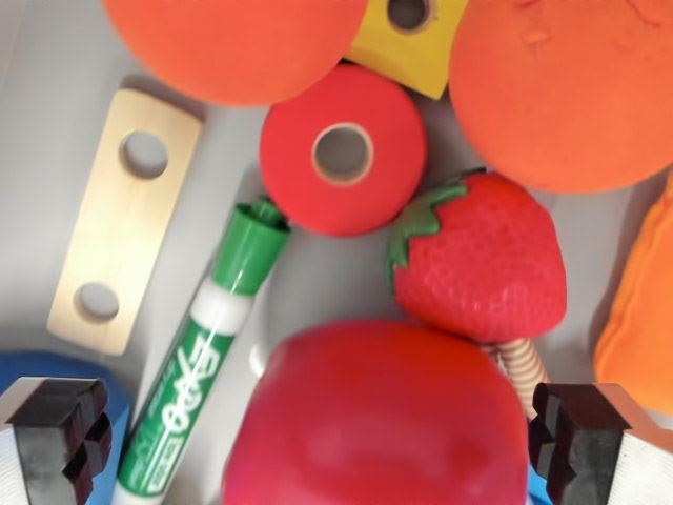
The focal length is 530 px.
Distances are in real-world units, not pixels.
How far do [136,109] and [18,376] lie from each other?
0.288 feet

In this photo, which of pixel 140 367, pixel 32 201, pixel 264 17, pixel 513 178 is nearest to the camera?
pixel 264 17

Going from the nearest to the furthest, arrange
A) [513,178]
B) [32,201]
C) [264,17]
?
[264,17] < [513,178] < [32,201]

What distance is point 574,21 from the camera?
0.352ft

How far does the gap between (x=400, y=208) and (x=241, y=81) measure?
0.195 feet

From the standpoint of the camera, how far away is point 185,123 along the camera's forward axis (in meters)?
0.15

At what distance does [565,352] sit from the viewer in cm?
18.2

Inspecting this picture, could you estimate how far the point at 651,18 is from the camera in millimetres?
105

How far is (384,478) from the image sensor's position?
116mm

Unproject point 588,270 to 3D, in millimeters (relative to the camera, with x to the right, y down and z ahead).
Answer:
(79, 6, 174)

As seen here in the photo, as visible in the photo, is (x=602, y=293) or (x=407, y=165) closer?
(x=407, y=165)

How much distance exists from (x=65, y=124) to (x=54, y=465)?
101 millimetres

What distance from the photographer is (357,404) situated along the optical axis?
12.1 cm

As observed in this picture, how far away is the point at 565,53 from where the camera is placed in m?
0.11

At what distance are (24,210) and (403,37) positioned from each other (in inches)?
4.78

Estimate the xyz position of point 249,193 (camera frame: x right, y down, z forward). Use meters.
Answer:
(-0.029, -0.019, 0.163)

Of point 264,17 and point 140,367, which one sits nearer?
point 264,17

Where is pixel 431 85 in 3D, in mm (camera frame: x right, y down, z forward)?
(24, -47, 148)

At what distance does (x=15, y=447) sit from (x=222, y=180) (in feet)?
0.30

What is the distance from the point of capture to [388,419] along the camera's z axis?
119 millimetres

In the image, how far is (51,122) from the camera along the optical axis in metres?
0.15

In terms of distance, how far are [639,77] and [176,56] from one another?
0.304 feet

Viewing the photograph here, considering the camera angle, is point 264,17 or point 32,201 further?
point 32,201
